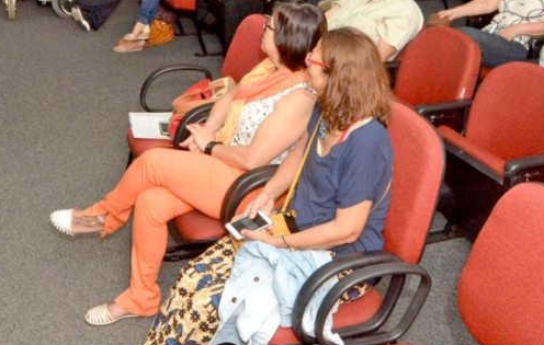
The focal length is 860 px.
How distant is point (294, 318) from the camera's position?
7.19 ft

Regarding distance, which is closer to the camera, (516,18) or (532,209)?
(532,209)

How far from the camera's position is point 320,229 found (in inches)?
93.6

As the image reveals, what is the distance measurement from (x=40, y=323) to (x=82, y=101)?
7.61 feet

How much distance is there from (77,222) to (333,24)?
1942mm

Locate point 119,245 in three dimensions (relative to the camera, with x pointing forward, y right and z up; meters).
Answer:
(3.51, -0.60, -0.29)

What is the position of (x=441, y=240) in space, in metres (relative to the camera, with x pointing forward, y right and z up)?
(3.55, 0.71, -0.28)

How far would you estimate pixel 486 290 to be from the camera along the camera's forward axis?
2.05 m

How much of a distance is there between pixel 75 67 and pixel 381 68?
3.75 m

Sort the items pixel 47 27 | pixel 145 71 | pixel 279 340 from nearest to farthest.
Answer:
pixel 279 340, pixel 145 71, pixel 47 27

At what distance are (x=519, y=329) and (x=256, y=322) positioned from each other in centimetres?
70

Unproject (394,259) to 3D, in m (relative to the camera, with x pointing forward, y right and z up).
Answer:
(2.19, 0.31, -0.22)

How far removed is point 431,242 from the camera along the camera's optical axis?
11.6ft

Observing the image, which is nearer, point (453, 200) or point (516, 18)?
point (453, 200)

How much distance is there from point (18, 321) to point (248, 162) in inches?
38.0

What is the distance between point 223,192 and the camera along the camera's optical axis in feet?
9.27

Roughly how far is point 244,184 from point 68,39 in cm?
411

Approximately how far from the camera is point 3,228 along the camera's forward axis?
3.66 meters

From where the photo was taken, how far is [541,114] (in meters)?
2.86

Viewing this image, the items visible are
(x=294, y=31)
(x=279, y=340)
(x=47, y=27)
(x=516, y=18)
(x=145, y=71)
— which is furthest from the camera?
(x=47, y=27)

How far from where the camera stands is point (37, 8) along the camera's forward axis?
24.2 feet

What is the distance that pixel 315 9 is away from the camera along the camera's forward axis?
122 inches

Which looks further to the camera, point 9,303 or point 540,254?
point 9,303
